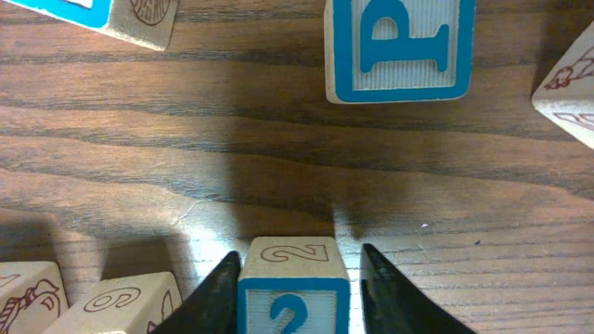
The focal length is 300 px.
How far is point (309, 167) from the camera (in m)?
0.10
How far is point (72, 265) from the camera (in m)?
0.11
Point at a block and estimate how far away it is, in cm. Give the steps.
Pixel: (293, 288)
Edges: (238, 285), (349, 285)
Size in the image = 349 - 238 = 111 px
Physical size ≈ 2.9 cm
Depth = focal length * physical size / size in the image = 300 * 2.9 / 111 = 7.8 cm
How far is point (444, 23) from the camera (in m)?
0.06
